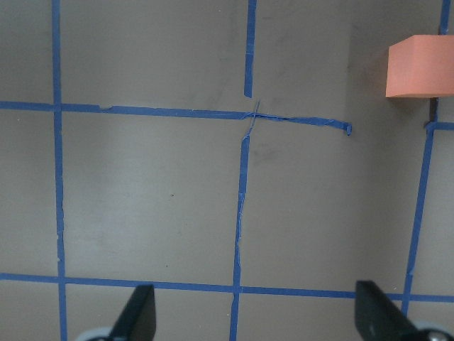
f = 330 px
For the jaws to reach the orange block @ <421, 60>, they need to travel 194 mm to the right, 157 mm up and 211 mm forward.
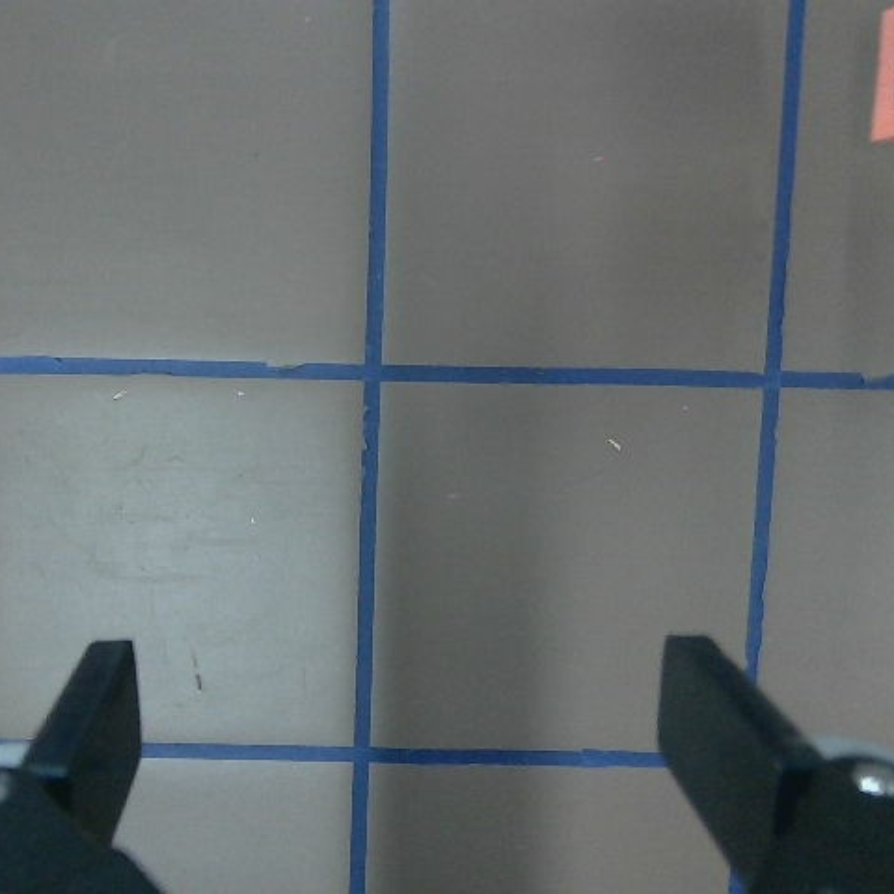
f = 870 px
For the jaws to reach the orange block @ <885, 125>, they need to travel 239 mm to the right, 133 mm up and 284 mm forward.
